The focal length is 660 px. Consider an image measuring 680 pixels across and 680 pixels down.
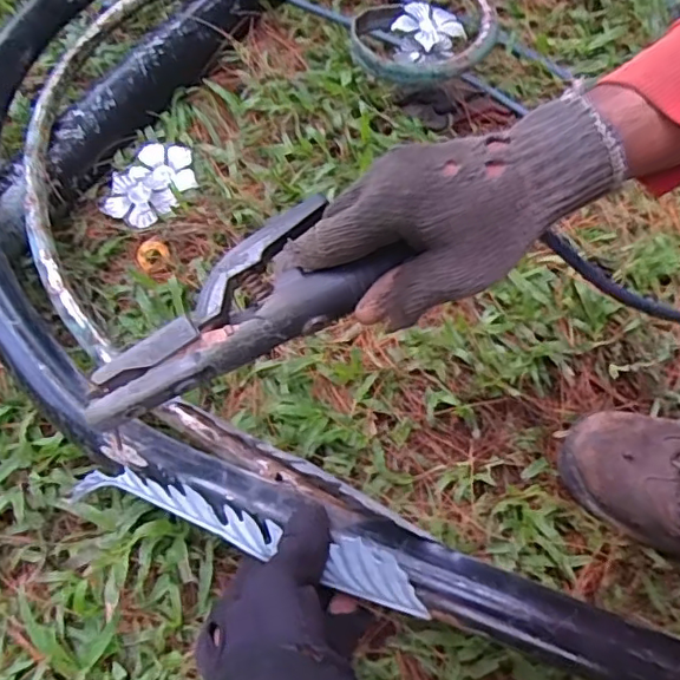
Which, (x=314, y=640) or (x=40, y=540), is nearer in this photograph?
(x=314, y=640)

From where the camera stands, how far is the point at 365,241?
0.366m

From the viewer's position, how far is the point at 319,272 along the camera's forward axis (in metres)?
0.394

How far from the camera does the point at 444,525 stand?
0.545 meters

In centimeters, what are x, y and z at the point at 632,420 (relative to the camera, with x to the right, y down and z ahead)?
(25.0, 6.9, 56.2)

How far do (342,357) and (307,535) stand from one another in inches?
9.52

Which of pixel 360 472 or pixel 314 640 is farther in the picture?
pixel 360 472

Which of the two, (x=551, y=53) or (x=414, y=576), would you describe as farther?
(x=551, y=53)

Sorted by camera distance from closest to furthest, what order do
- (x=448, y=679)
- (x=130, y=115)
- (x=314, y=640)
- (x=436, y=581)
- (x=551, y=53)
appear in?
1. (x=314, y=640)
2. (x=436, y=581)
3. (x=448, y=679)
4. (x=130, y=115)
5. (x=551, y=53)

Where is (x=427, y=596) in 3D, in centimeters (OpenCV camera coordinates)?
(5.6, 16.4, 42.1)

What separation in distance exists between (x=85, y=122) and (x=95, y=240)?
14.2 cm

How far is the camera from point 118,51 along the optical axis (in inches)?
35.05

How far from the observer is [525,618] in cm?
41.1

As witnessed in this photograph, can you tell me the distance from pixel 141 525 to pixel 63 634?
0.091 meters

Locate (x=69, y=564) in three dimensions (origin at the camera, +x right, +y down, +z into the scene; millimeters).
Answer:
(-214, 178, 520)

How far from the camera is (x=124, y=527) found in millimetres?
520

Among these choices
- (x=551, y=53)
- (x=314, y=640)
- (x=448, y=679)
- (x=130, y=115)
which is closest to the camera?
(x=314, y=640)

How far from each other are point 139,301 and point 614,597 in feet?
1.648

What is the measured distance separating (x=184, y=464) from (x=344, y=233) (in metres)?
0.205

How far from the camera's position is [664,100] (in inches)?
13.07

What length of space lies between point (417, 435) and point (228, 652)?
0.957 ft

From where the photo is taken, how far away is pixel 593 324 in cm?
66.2

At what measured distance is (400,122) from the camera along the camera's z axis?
820mm
